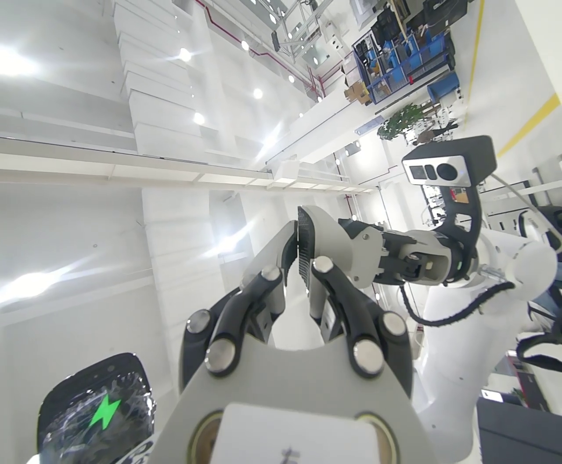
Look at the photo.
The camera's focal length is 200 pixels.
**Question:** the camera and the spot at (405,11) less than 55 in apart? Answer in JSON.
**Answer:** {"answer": false}

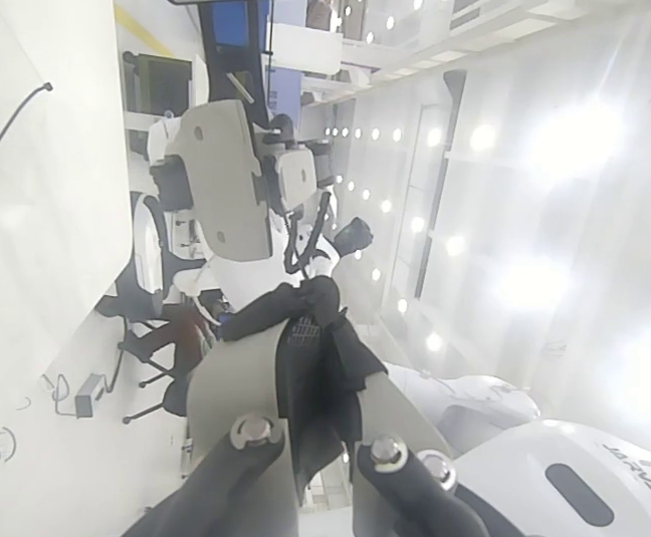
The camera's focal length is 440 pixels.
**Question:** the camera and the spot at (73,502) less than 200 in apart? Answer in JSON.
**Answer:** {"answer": true}

